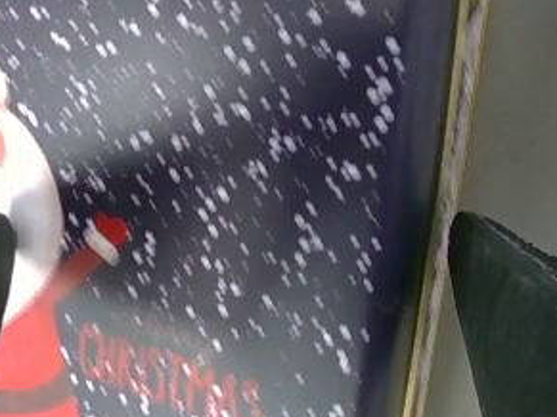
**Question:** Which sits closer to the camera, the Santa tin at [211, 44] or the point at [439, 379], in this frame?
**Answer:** The Santa tin at [211, 44]

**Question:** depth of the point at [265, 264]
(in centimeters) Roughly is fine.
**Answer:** 13 centimeters

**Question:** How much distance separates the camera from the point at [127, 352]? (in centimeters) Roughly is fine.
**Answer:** 15 centimeters

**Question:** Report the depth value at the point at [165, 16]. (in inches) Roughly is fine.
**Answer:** 5 inches

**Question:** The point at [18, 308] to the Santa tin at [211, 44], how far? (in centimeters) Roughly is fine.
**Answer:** 7 centimeters

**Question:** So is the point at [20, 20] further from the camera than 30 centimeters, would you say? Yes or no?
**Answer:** No

